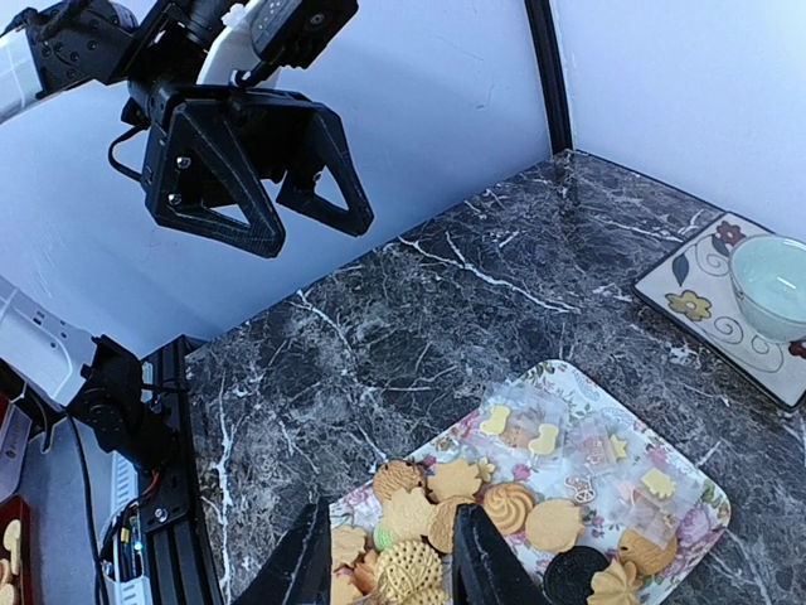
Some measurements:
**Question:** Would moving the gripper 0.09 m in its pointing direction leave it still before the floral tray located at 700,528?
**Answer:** nope

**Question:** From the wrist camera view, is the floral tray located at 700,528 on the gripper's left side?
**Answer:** nope

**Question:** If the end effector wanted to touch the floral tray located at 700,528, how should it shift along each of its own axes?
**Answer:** 0.218 m to the right, then 0.152 m down, then 0.070 m forward

